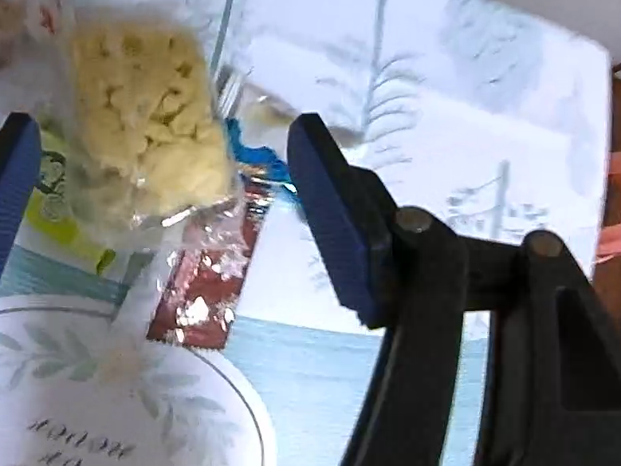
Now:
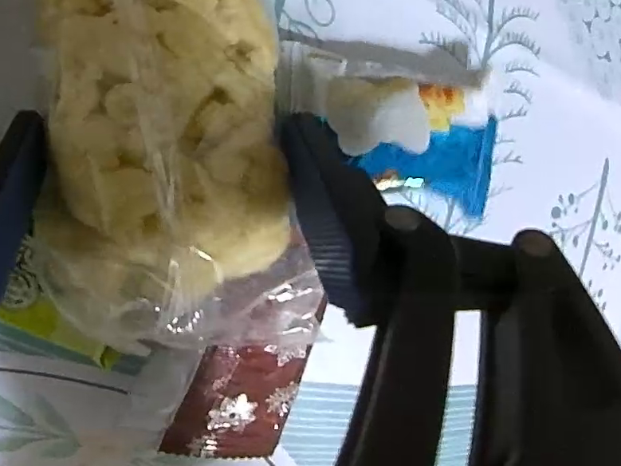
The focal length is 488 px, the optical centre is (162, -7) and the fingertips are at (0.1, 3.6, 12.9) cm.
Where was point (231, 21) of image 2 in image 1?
[177, 53]
